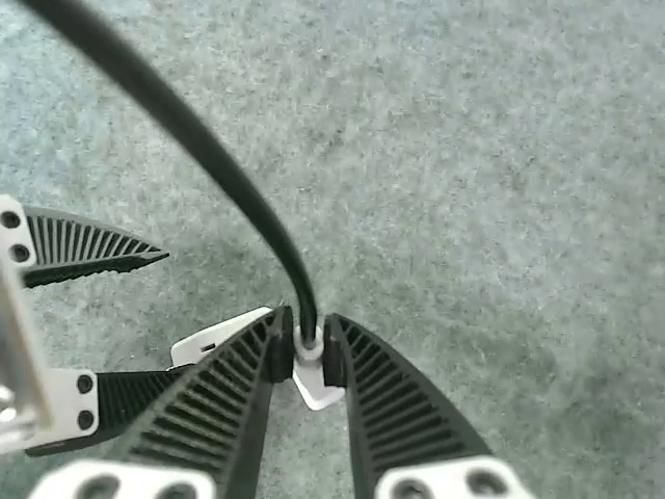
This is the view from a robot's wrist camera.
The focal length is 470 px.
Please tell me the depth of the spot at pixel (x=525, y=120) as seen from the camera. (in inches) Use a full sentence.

The range from the camera to the spot at pixel (x=525, y=120) is 9.7 in.

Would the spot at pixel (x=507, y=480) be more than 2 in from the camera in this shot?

yes

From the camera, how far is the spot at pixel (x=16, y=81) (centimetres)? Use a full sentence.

Relative to the camera, the spot at pixel (x=16, y=81) sits at a depth of 30.3 cm.

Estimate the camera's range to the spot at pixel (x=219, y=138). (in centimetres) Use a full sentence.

The spot at pixel (x=219, y=138) lies at roughly 26.8 cm from the camera.

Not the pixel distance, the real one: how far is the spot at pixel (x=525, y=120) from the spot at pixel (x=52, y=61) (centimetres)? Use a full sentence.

The distance of the spot at pixel (x=525, y=120) from the spot at pixel (x=52, y=61) is about 29.3 cm.

